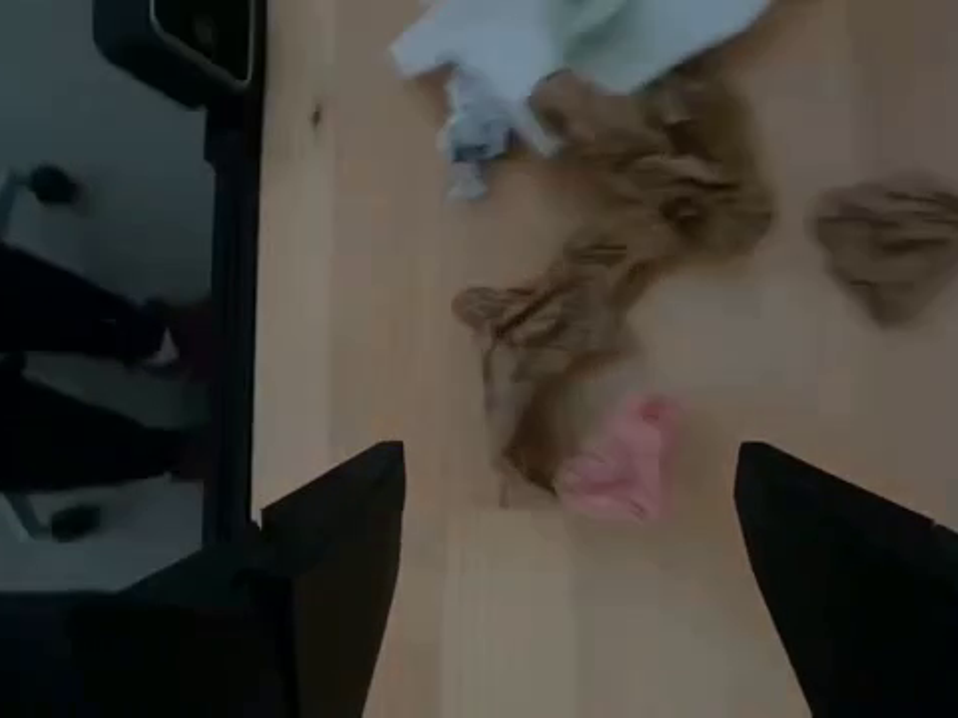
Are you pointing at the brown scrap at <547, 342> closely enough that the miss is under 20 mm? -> Yes.
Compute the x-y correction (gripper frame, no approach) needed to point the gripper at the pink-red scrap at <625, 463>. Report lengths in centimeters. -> Right 2.3 cm, down 3.6 cm.
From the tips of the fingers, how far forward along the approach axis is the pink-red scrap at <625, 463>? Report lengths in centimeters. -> ~6.7 cm.
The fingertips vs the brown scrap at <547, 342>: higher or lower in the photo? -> Lower.
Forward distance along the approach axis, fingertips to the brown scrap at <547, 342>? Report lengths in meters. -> ~0.097 m.
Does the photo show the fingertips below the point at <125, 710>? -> No.
